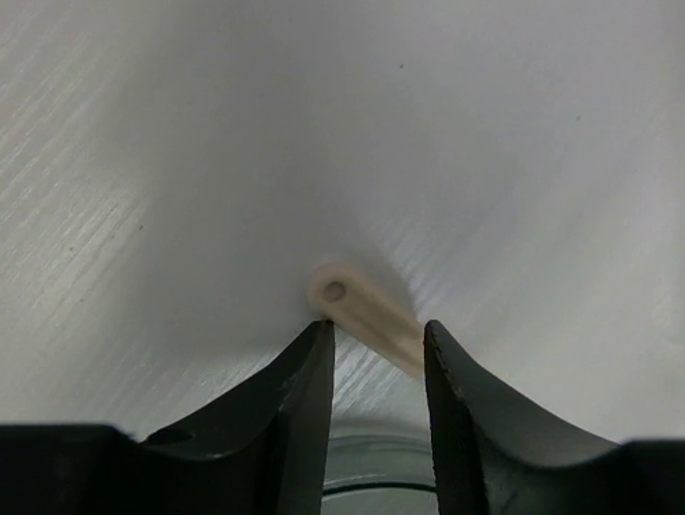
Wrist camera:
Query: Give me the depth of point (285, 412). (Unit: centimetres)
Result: 8.6 centimetres
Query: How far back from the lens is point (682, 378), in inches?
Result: 7.4 inches
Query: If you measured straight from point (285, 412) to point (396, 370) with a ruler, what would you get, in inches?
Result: 3.0 inches
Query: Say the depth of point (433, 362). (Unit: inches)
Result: 4.6 inches
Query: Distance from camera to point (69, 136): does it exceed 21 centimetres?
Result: no
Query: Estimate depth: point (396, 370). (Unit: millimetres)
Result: 159 millimetres
